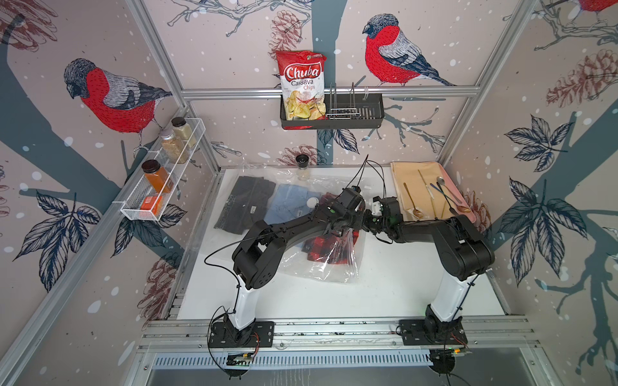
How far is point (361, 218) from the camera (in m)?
0.805
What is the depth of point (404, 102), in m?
1.034
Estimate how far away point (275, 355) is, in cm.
71.5
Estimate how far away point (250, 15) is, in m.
0.787
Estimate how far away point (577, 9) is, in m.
0.607
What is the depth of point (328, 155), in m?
1.254
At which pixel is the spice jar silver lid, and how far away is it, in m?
(174, 151), 0.775 m
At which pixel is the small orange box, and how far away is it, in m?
(148, 203), 0.679 m
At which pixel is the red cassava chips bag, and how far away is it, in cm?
(302, 73), 83.1 cm
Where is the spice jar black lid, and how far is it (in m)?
(182, 130), 0.820 m
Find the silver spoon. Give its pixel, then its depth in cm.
(440, 180), 115.4 cm
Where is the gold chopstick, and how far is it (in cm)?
(432, 197), 109.7 cm
